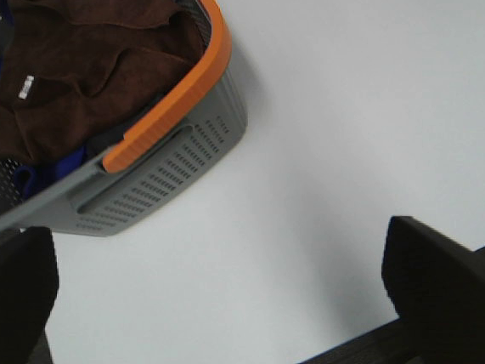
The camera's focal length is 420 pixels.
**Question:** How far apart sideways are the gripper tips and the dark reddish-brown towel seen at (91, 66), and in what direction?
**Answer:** Left 13.8 centimetres.

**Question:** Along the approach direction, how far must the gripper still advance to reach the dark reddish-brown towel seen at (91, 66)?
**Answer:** 37.8 centimetres.

